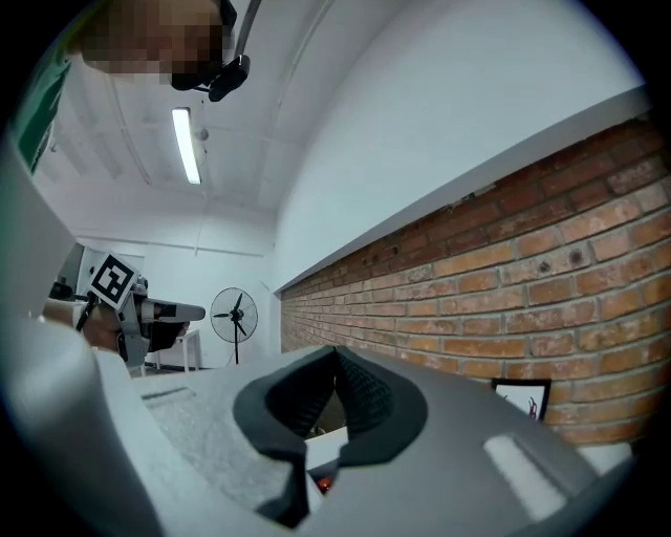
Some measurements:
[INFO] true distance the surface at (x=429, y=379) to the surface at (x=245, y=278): 3.13 m
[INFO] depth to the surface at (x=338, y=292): 0.98 m
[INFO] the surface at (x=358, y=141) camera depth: 0.67 m
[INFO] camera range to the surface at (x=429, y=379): 0.06 m
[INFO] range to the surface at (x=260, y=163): 2.06 m
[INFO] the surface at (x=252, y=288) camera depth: 2.67 m
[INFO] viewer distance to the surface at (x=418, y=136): 0.37 m
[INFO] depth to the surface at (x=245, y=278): 2.66 m
